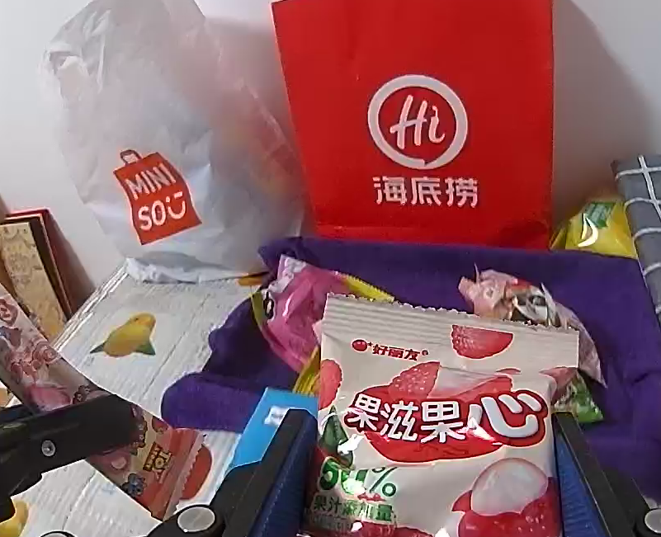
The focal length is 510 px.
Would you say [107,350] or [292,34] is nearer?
[292,34]

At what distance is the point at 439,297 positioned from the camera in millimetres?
442

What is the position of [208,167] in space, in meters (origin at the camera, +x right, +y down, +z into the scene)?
(-0.115, -0.093, 0.456)

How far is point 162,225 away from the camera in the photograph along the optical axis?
0.506 metres

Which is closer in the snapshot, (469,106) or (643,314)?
(643,314)

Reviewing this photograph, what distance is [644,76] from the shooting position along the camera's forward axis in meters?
0.400

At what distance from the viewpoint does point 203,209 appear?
1.583 feet

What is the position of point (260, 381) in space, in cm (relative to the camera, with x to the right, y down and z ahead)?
(-5.7, 8.7, 39.1)

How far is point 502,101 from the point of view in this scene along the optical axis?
0.369m

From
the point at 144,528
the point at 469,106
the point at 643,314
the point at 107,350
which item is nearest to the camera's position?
the point at 144,528

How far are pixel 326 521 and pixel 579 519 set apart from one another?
0.051 m

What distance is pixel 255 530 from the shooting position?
7.6 centimetres

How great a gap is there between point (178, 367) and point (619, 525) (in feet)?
1.378

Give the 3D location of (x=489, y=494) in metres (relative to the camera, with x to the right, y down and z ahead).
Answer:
(0.030, 0.044, 0.088)

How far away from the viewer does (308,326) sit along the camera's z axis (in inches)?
15.00

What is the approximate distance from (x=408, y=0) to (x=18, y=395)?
356 millimetres

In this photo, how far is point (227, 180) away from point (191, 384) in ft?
0.645

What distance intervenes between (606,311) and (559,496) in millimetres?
332

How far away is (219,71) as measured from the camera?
1.479 ft

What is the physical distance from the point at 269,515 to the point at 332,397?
0.037 meters

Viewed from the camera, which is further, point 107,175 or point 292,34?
point 107,175

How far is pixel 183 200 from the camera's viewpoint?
1.595 feet

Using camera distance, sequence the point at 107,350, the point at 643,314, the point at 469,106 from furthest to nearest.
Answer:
the point at 107,350 > the point at 469,106 > the point at 643,314
